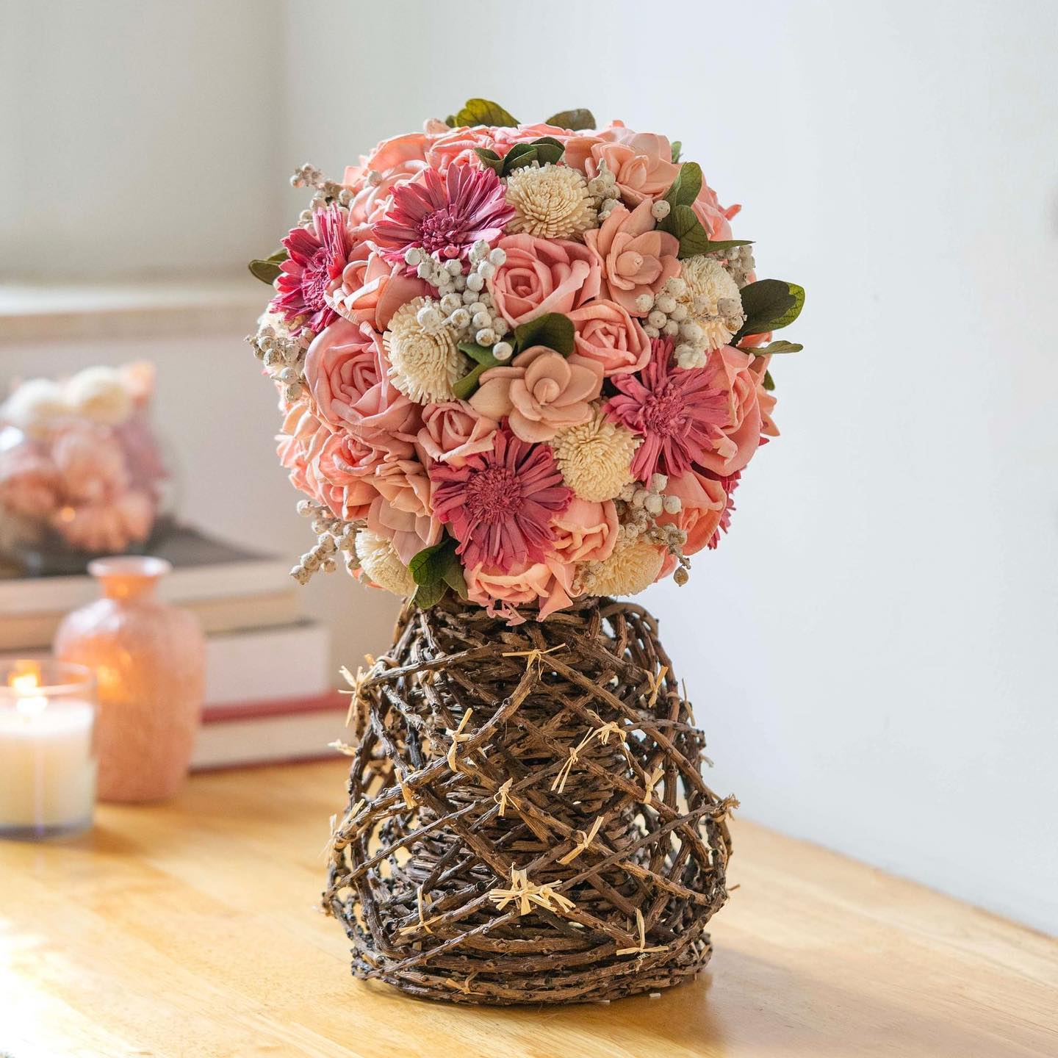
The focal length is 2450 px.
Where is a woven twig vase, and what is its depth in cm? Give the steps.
Pixel: (527, 812)
Endpoints: (502, 621), (546, 1002)
Size in pixels = √((546 - 502)² + (1002 - 621)²) = 384 px
Actual size ≈ 18.8 cm
Distance from the camera = focal length × actual size / size in pixels = 2450 × 18.8 / 384 = 119.9 cm
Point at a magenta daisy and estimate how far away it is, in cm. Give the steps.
Pixel: (500, 502)
Endpoints: (456, 548), (553, 456)
Size in pixels = √((553 - 456)² + (548 - 456)²) = 134 px
Actual size ≈ 6.2 cm
Distance from the camera = focal length × actual size / size in pixels = 2450 × 6.2 / 134 = 113.4 cm
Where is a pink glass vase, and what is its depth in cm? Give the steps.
Pixel: (137, 678)
Endpoints: (123, 555), (154, 799)
Size in pixels = √((154 - 123)² + (799 - 555)²) = 246 px
Actual size ≈ 15.9 cm
Distance from the camera = focal length × actual size / size in pixels = 2450 × 15.9 / 246 = 158.4 cm
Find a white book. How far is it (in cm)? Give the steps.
Pixel: (268, 663)
Endpoints: (206, 675), (329, 654)
Size in pixels = √((329 - 206)² + (675 - 654)²) = 125 px
Actual size ≈ 8.7 cm
Distance from the camera = focal length × actual size / size in pixels = 2450 × 8.7 / 125 = 170.5 cm
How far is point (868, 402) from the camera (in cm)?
139.2
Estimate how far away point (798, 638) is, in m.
1.459
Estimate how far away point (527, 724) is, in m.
1.175
